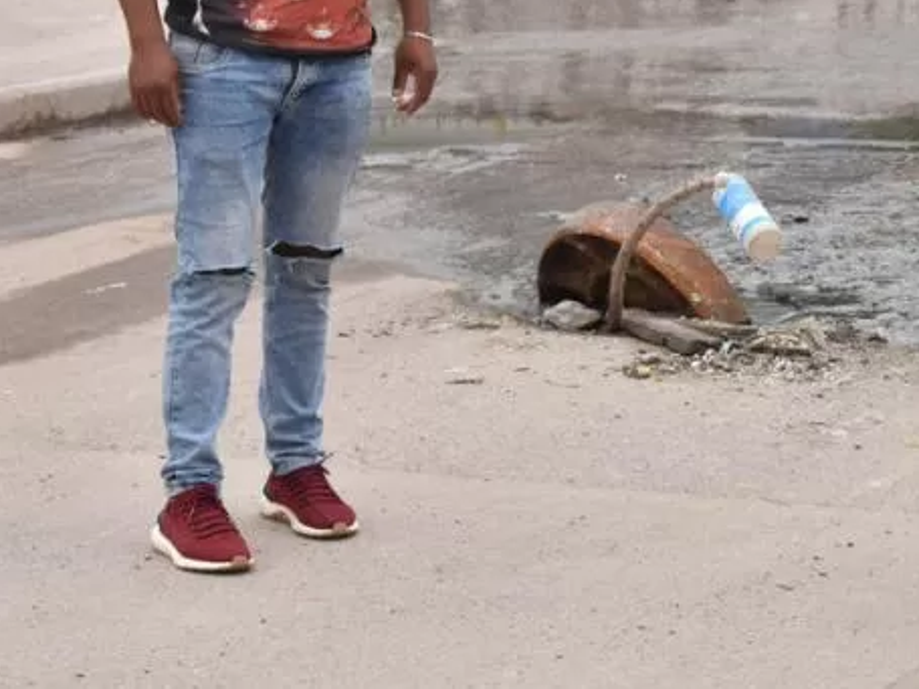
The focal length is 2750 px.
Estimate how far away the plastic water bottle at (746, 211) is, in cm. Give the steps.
Edges: (717, 174), (774, 256)
Physical size ≈ 22.7 cm
Apparent size = sqrt((774 - 717)^2 + (256 - 174)^2) = 100 px
Depth = focal length * physical size / apparent size = 2750 * 22.7 / 100 = 624.2 cm
